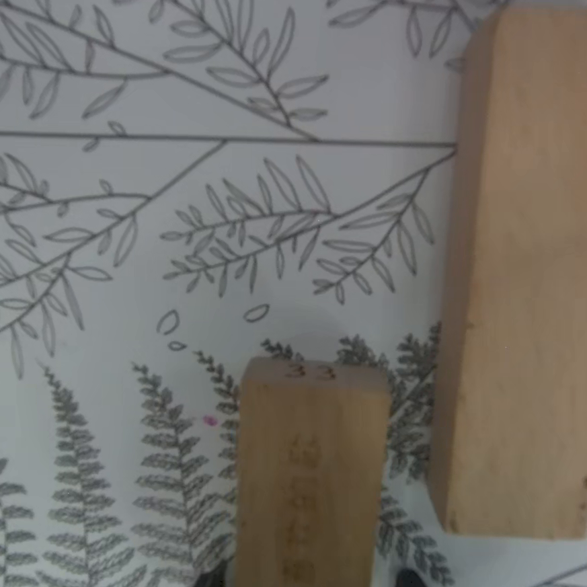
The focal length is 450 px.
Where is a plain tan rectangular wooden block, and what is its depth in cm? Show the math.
Position in the image: (315, 409)
Edges: (237, 547), (372, 555)
Span in the image = √((372 − 237)² + (555 − 547)²) = 135 px
Physical span ≈ 2.4 cm
Distance from the camera = focal length × physical span ÷ span in the image = 450 × 2.4 ÷ 135 = 8.0 cm
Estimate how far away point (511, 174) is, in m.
0.068
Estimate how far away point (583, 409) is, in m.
0.074
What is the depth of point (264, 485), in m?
0.079
